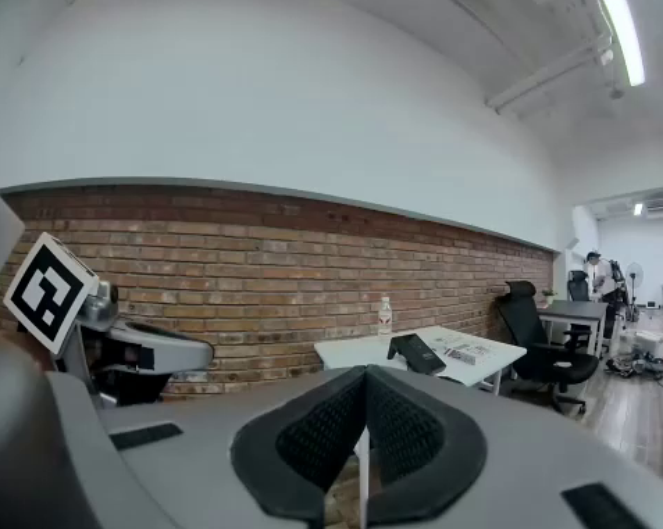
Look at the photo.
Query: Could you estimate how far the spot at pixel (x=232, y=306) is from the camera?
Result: The spot at pixel (x=232, y=306) has a depth from the camera of 35.6 in.
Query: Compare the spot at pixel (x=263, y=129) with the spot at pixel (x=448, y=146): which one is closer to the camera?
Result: Looking at the spot at pixel (x=263, y=129) and the spot at pixel (x=448, y=146), the camera sits closer to the spot at pixel (x=263, y=129).
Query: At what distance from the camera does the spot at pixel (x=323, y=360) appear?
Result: The depth of the spot at pixel (x=323, y=360) is 32.0 in.
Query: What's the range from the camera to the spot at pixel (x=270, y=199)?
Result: The range from the camera to the spot at pixel (x=270, y=199) is 38.1 in.
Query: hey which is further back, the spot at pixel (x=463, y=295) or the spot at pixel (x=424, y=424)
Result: Ranking the spot at pixel (x=463, y=295) and the spot at pixel (x=424, y=424) by depth, the farther comes out as the spot at pixel (x=463, y=295).
